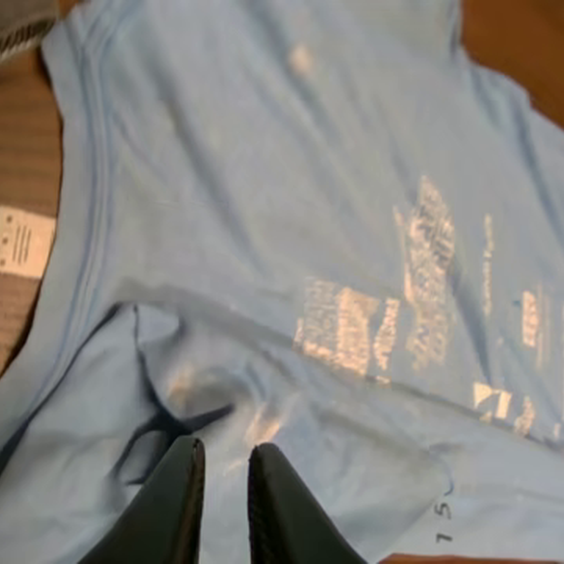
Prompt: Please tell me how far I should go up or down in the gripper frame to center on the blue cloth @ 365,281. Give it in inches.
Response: Shift 2.4 inches down.

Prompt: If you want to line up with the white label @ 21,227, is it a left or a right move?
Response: That's left.

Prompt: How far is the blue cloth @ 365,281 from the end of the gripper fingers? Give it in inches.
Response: 9.0 inches from the fingertips.

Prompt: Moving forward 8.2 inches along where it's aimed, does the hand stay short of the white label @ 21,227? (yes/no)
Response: No.

